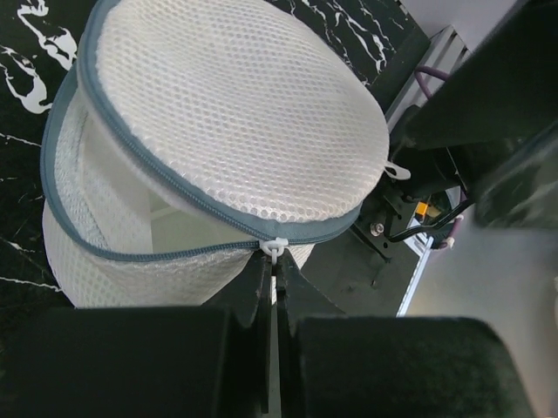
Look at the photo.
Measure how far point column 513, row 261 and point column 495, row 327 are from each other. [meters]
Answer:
0.109
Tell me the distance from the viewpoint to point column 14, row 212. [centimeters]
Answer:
20.5
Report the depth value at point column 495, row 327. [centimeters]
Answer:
41.2
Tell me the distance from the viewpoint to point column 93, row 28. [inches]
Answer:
5.0
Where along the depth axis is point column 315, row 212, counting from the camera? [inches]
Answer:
5.4
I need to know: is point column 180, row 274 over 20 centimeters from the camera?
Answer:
no
